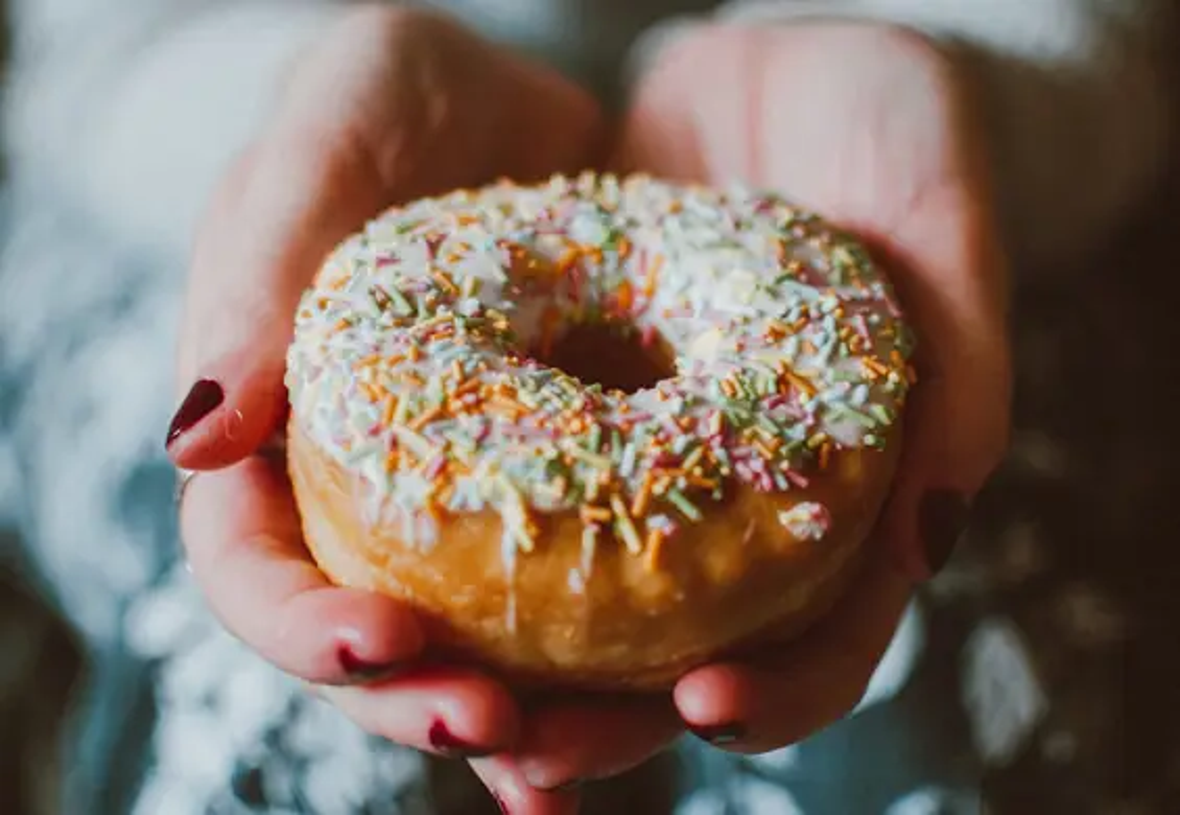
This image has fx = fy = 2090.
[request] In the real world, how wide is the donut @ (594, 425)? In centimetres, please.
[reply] ~9.3 cm
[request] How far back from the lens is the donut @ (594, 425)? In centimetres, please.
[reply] ~31.4 cm
